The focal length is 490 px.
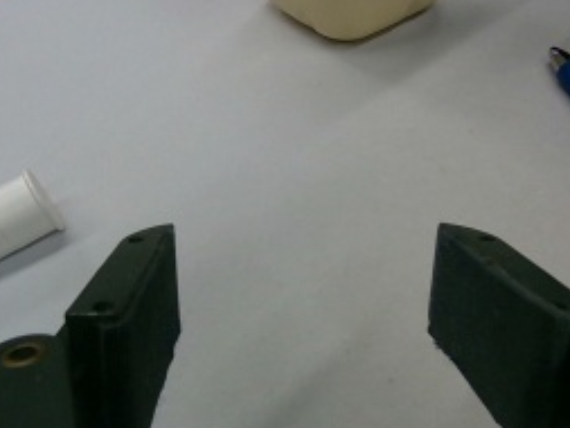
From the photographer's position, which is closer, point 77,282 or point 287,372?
point 287,372

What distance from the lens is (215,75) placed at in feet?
0.834

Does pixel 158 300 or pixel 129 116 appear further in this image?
pixel 129 116

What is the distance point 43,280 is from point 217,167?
82mm

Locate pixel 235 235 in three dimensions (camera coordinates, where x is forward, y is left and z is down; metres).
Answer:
(0.188, 0.019, 0.008)

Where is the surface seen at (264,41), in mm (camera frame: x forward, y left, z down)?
(271, 12, -95)

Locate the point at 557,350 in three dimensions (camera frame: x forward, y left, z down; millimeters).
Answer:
(70, -39, 19)

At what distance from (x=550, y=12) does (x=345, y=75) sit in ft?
0.401

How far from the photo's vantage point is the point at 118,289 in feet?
0.246

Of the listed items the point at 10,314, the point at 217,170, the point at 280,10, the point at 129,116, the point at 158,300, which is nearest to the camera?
the point at 158,300

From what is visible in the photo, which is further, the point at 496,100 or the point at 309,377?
the point at 496,100

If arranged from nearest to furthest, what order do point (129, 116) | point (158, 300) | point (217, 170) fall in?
1. point (158, 300)
2. point (217, 170)
3. point (129, 116)

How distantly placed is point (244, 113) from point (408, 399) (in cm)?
14.7

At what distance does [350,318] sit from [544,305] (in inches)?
3.72

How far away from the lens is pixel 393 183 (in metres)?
0.199

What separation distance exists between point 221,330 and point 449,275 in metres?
0.090

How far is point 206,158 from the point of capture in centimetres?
21.6

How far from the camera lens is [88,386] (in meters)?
0.069

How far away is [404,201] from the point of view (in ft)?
0.634

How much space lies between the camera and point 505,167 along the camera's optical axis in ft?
0.660

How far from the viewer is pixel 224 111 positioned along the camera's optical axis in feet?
0.772

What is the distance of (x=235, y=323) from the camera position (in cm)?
16.4

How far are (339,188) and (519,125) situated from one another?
86mm
